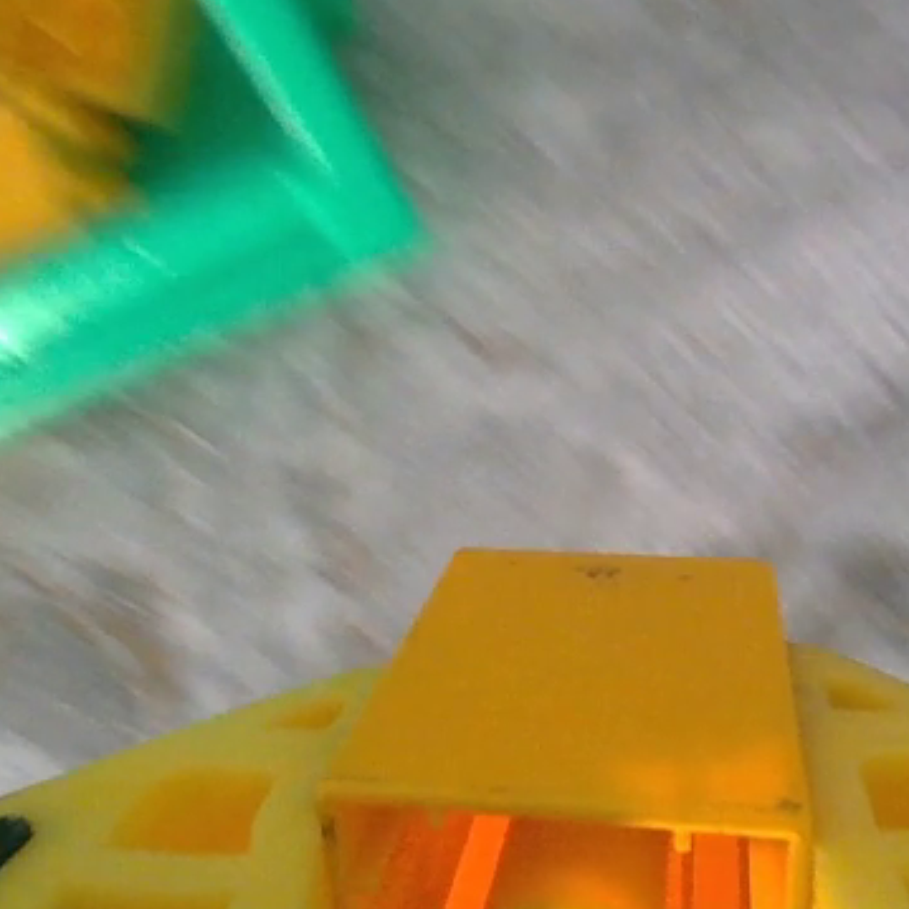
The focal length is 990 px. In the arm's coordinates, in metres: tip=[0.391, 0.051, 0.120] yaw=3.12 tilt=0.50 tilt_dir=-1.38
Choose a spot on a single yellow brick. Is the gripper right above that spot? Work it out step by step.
Single yellow brick: pixel (581, 677)
Where the gripper would land: (569, 709)
Error right in the image ≈ 0.004 m
Error up in the image ≈ 0.009 m
Image right, in the arm's axes = (cos(yaw), sin(yaw)) = (cos(3.12), sin(3.12)) = (-1.000, 0.022)
Image up, in the arm's axes = (-sin(yaw), cos(yaw)) = (-0.022, -1.000)
Move = error right * image right + error up * image up = 0.004 * (-1.000, 0.022) + 0.009 * (-0.022, -1.000) = (-0.004, -0.009) m
New position = tip + move = (0.391, 0.051) + (-0.004, -0.009) = (0.387, 0.042) m
Length of the move = sqrt((-0.004)^2 + (-0.009)^2) = 0.010 m
Lined up (within 0.02 m)? 0.010 < 0.02, so yes
